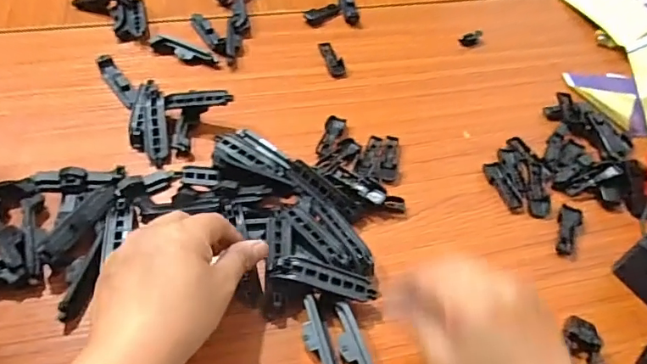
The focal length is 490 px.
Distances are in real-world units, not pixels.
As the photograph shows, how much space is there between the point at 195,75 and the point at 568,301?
15.71 inches

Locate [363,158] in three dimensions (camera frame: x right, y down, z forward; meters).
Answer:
(0.036, -0.021, 0.442)

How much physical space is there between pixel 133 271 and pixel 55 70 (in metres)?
0.318

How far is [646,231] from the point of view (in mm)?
377

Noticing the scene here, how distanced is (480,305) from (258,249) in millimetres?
153

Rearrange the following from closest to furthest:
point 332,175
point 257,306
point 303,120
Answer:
point 257,306
point 332,175
point 303,120

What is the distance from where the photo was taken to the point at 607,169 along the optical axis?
0.445 metres

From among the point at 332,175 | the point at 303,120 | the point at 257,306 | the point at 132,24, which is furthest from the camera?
the point at 132,24

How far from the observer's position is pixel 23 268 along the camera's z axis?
34.5cm

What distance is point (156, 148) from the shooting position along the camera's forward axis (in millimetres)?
431

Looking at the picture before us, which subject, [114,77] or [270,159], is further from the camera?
[114,77]

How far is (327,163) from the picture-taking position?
1.422 ft

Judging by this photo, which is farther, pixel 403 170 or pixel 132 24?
pixel 132 24

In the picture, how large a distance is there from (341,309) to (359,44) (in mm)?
325

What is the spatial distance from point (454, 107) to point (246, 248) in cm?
28.5

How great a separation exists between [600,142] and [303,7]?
36.7 cm

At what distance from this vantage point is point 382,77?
1.710 ft

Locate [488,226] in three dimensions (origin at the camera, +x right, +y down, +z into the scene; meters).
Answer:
(0.140, 0.037, 0.417)

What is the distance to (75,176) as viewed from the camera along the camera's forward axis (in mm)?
399

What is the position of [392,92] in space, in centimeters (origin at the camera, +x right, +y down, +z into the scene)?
(7.1, -9.3, 50.9)

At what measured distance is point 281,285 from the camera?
0.342 metres

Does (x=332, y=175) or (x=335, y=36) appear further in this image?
(x=335, y=36)

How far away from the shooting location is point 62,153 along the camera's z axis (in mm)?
442
